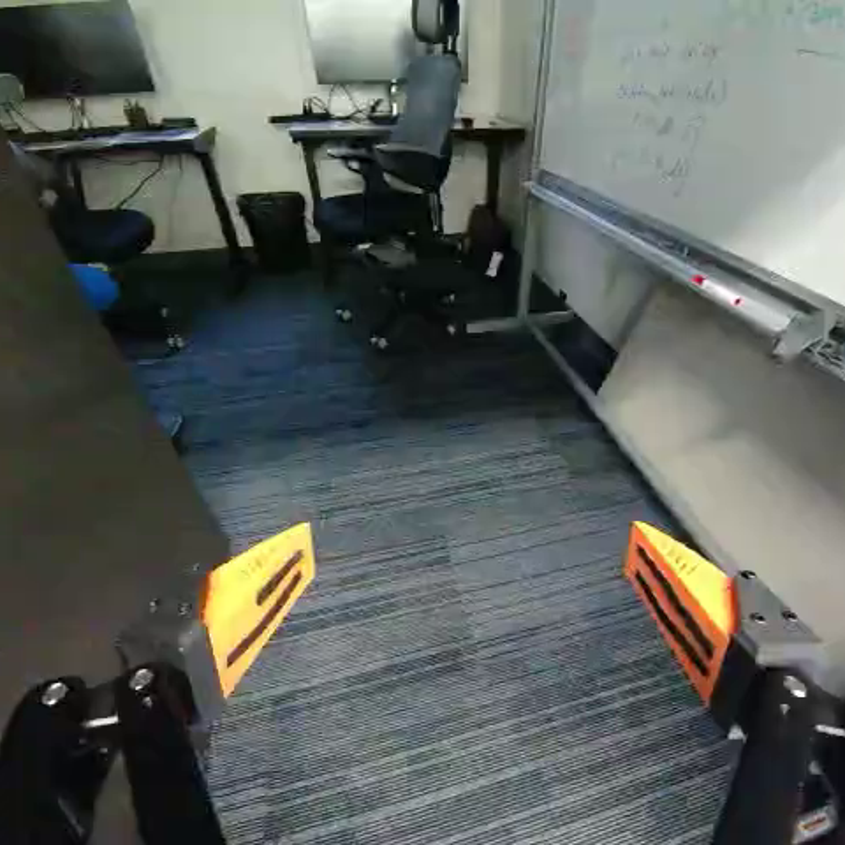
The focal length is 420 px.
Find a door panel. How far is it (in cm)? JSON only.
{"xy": [25, 405], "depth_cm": 50.7}
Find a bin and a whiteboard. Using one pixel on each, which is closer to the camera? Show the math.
Bin: at (273, 231), depth ~ 253.3 cm
Whiteboard: at (798, 159), depth ~ 68.7 cm
Compare the depths: 68.7 < 253.3
Answer: whiteboard
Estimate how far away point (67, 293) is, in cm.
63.0
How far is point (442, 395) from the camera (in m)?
1.716
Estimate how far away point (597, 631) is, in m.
1.013
